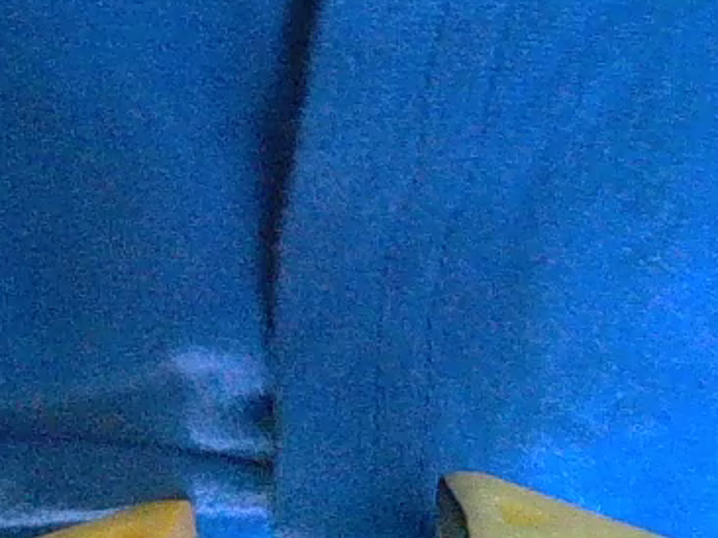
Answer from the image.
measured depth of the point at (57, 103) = 6.1 cm
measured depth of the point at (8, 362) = 7.0 cm
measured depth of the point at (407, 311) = 8.0 cm
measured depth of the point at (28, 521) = 7.8 cm
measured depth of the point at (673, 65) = 7.8 cm
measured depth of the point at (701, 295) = 9.4 cm
